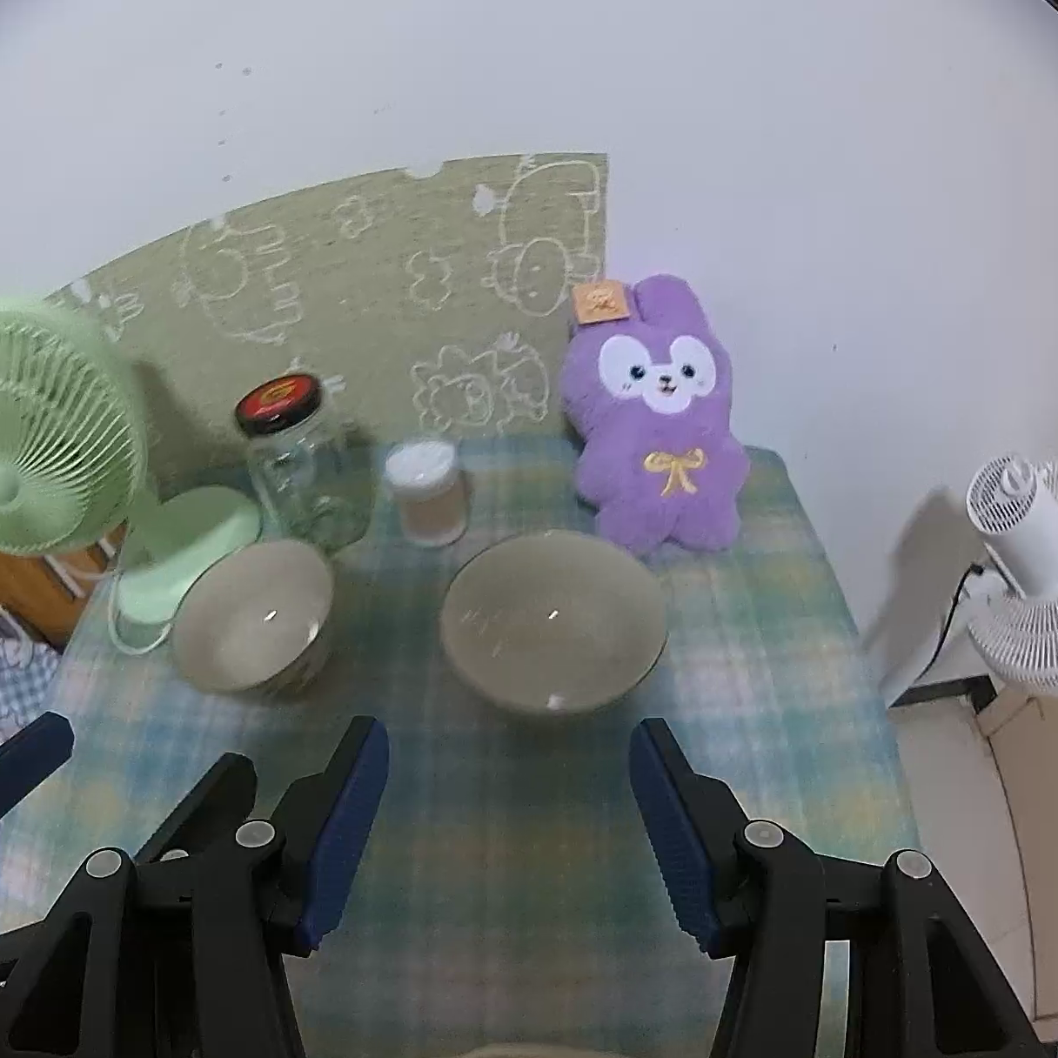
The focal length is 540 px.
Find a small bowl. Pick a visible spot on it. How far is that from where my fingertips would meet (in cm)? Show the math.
Where the fingertips would meet: at (512, 741), depth: about 12.9 cm
Small bowl: at (552, 623), depth: about 34.2 cm
Forward = object depth - fingertip depth = 34.2 - 12.9 = 21.3 cm
Right of the fingertips: about 2.7 cm
Down from the fingertips: about -1.7 cm
Total distance = sqrt(forward^2 + right^2 + down^2) = sqrt(21.3^2 + 2.7^2 + (-1.7)^2) = 21.5 cm
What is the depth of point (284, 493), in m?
0.370
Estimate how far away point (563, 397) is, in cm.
39.9
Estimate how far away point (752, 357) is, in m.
0.426
